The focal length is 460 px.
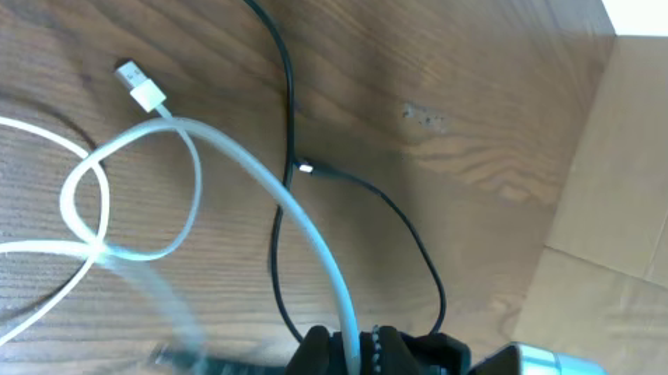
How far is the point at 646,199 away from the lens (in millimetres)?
734

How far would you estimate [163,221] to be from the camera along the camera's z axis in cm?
28.4

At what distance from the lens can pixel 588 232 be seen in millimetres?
784

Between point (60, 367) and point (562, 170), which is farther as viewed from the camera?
point (562, 170)

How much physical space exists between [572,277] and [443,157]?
0.467 m

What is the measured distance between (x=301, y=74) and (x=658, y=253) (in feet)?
2.289

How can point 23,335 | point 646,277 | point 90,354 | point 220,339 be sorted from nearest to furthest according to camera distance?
point 23,335, point 90,354, point 220,339, point 646,277

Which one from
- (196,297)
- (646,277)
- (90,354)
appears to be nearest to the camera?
(90,354)

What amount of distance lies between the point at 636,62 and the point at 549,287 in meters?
0.430

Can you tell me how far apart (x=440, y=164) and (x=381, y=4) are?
19.4 cm

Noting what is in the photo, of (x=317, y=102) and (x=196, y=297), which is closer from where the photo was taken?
(x=196, y=297)

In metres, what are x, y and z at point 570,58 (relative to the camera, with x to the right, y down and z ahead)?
(0.362, -0.198, 0.677)

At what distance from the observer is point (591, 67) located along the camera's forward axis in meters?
0.755

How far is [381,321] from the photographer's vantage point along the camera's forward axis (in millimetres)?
497

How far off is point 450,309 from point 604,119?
0.476 m

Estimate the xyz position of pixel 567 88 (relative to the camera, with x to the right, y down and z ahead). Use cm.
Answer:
(37.1, -15.6, 70.2)

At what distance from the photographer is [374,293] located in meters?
0.472

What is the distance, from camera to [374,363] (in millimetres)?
79

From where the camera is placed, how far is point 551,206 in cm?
80.0

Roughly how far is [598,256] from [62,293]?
79.9cm

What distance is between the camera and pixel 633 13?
72.0 centimetres

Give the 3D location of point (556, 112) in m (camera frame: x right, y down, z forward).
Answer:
(0.349, -0.117, 0.696)

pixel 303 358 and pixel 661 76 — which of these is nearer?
pixel 303 358
